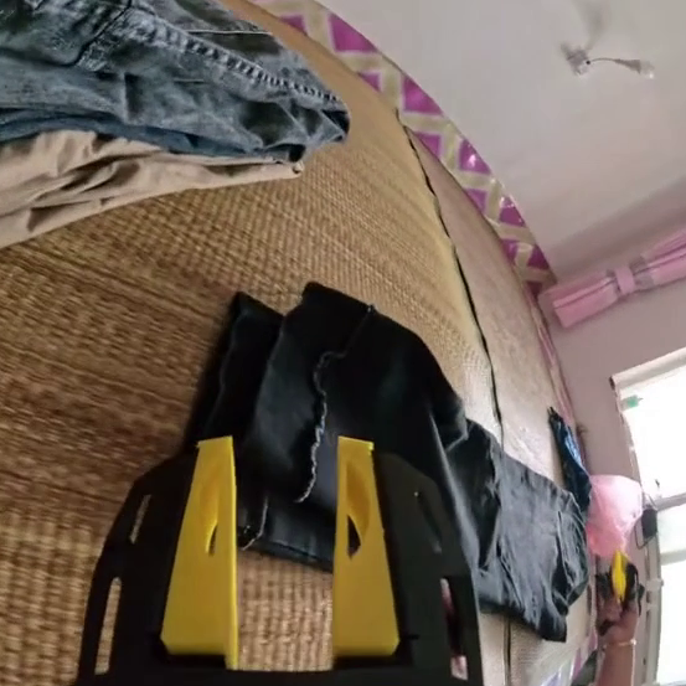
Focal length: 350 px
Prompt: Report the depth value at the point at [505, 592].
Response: 353 mm, roughly.

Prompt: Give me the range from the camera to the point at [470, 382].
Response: It's roughly 506 mm from the lens.

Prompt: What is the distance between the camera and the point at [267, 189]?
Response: That's 344 mm.

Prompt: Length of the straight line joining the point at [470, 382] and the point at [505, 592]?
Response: Looks like 299 mm.

